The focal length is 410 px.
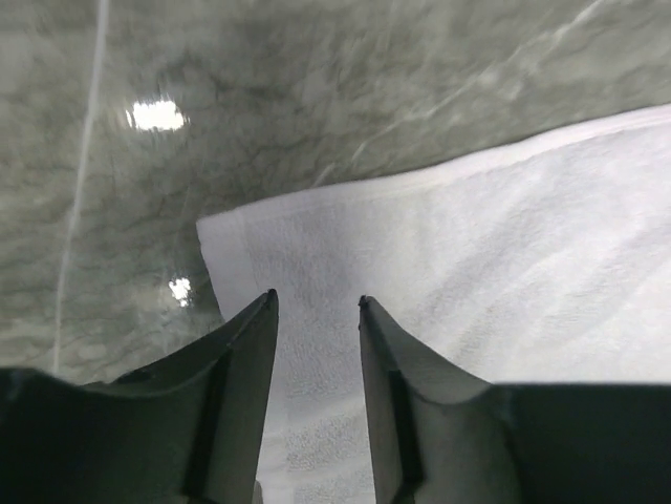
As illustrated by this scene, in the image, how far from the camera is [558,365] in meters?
0.228

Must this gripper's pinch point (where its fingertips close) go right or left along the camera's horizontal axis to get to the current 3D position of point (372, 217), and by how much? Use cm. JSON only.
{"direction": "right", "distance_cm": 2.2}

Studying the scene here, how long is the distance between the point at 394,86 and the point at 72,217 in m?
0.126

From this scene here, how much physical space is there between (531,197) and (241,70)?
0.136 m

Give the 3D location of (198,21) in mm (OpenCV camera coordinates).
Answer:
(-44, -76, 133)

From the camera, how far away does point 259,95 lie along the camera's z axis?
0.475 ft

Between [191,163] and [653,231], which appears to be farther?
[653,231]

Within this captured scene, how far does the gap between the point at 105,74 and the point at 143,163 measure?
30 millimetres

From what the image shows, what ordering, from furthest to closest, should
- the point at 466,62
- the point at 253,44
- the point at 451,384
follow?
the point at 466,62
the point at 253,44
the point at 451,384

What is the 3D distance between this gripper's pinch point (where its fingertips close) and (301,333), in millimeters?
37

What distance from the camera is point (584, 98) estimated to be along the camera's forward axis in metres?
0.178

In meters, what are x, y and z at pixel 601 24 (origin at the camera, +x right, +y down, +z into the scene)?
(0.111, -0.095, 0.168)

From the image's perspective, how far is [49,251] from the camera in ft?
0.473

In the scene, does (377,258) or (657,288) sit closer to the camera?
(377,258)

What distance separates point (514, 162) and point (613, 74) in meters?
0.058

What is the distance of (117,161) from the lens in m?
0.140

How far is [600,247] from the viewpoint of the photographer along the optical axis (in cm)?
20.7

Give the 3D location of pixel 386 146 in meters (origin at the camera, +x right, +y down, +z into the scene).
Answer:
(0.021, -0.043, 0.163)

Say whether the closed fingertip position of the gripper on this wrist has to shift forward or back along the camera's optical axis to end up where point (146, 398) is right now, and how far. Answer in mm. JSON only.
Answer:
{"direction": "back", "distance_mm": 100}

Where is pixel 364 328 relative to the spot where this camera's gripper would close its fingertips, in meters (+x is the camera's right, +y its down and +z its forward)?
(0.016, 0.006, -0.017)

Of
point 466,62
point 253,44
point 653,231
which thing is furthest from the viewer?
point 653,231

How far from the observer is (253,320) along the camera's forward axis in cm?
11.2

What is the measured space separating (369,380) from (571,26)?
0.164 m

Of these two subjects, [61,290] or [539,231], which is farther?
[539,231]

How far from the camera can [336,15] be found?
14.2cm

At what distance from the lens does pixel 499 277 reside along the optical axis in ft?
0.648

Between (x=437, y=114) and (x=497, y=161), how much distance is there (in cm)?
3.5
